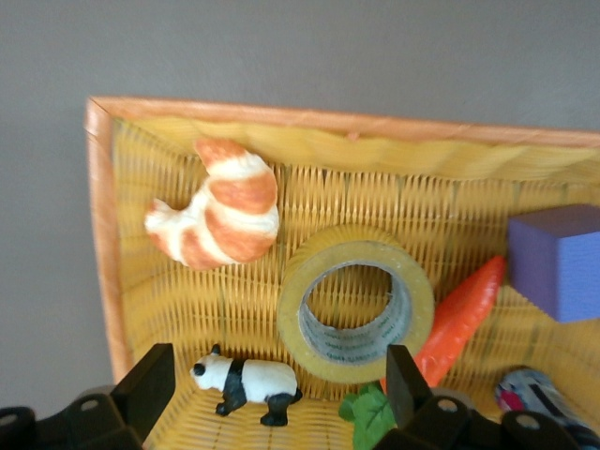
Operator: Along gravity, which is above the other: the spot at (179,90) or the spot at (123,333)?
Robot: The spot at (123,333)
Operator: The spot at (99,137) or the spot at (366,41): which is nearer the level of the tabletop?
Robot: The spot at (366,41)
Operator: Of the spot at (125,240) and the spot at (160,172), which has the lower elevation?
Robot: The spot at (160,172)
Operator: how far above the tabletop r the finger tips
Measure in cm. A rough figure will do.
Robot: 15 cm
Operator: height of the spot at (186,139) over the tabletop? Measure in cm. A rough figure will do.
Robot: 3 cm
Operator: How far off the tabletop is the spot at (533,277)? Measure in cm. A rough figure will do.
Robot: 5 cm
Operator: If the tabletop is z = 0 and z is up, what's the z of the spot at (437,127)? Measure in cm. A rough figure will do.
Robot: 6 cm
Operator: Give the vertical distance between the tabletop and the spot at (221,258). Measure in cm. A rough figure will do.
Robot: 5 cm
